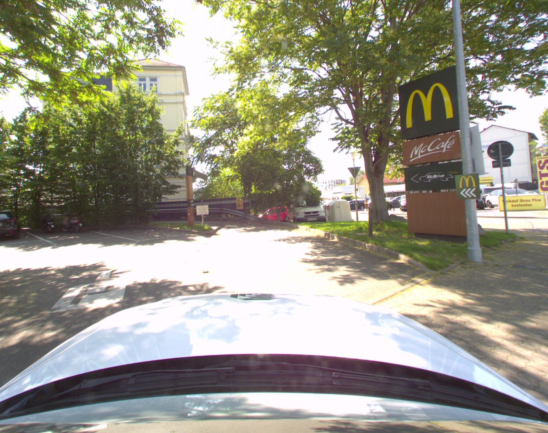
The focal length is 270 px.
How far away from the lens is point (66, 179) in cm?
1451

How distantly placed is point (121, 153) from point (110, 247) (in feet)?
23.5

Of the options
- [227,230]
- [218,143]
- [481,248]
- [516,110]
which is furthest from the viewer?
[218,143]

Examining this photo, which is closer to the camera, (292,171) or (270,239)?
(270,239)

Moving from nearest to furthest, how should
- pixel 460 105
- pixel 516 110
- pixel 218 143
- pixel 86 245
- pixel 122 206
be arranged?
pixel 460 105, pixel 516 110, pixel 86 245, pixel 122 206, pixel 218 143

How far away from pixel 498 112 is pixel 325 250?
659 cm

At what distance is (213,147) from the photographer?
19188 millimetres

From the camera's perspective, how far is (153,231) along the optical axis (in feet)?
46.2

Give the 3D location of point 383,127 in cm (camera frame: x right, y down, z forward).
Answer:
(342, -280, 870)

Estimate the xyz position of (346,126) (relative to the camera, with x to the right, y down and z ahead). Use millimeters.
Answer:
(3062, -3850, 11689)

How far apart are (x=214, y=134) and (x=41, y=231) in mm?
12593

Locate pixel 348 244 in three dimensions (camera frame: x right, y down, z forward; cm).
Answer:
(213, 78, 826)

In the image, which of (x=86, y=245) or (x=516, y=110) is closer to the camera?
(x=516, y=110)

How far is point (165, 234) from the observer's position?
1313 cm

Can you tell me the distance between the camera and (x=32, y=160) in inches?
530

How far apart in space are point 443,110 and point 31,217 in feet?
69.2

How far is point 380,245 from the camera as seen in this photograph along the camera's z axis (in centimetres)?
702

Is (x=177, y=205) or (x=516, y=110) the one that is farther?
(x=177, y=205)

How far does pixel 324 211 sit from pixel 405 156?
892 centimetres

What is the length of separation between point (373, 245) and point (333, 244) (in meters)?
1.39

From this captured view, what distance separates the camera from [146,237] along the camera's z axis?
39.9 ft

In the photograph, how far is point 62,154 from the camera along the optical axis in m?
13.8

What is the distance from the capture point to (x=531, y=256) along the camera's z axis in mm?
6328
